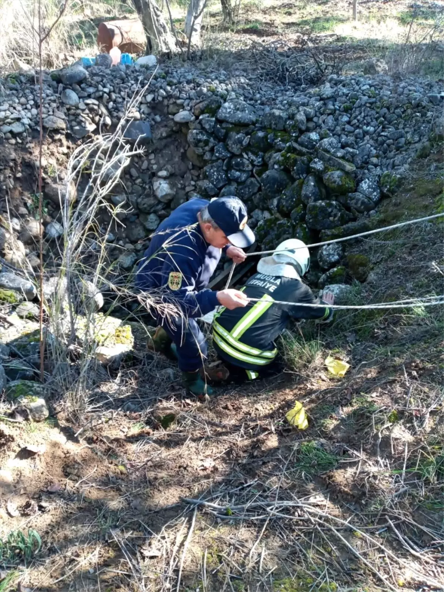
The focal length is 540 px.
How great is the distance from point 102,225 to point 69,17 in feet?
12.5

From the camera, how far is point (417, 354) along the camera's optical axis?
3.20m

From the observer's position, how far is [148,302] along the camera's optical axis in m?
2.88

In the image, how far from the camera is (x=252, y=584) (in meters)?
2.19

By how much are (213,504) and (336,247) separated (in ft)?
9.46

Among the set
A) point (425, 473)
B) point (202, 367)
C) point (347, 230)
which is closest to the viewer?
point (425, 473)

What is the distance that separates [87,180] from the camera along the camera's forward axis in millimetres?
5984

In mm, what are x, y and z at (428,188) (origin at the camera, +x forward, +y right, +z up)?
(4672, 1796, 931)

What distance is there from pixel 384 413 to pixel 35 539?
1788 mm

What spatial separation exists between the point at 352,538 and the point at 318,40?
7.62 m

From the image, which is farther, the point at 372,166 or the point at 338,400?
the point at 372,166

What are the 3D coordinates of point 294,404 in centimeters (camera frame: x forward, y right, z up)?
(323, 44, -65)

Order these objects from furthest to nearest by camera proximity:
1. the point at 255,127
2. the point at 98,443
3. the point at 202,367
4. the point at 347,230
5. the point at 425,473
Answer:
the point at 255,127, the point at 347,230, the point at 202,367, the point at 98,443, the point at 425,473

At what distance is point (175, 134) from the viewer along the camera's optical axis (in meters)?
6.25

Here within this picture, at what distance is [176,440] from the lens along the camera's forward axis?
309 cm

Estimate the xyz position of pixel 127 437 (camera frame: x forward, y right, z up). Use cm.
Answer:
(309, -54, -81)

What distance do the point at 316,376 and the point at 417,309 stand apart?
0.83 m

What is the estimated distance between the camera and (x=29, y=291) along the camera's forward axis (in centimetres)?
455

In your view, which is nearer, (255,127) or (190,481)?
(190,481)

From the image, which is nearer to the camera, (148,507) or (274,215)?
(148,507)

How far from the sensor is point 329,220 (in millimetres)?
4992

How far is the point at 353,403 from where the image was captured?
9.84ft

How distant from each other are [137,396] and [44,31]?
2.30 m
